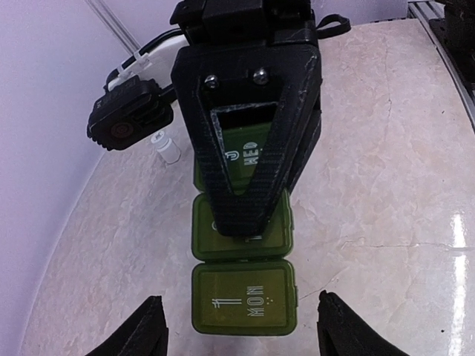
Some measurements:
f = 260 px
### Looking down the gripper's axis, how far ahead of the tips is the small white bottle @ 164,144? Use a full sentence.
Only counting the approach direction, the small white bottle @ 164,144 is forward of the fingertip plane by 30.7 cm.

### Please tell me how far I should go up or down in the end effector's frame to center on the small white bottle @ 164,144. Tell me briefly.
The gripper should go 3.6 cm down.

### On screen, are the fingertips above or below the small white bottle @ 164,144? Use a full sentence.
The fingertips appear below the small white bottle @ 164,144 in the photo.

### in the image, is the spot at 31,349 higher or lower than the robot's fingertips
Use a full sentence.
The spot at 31,349 is lower in the image.

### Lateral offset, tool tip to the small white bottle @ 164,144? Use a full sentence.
The side offset from the fingertips to the small white bottle @ 164,144 works out to 11.1 cm left.

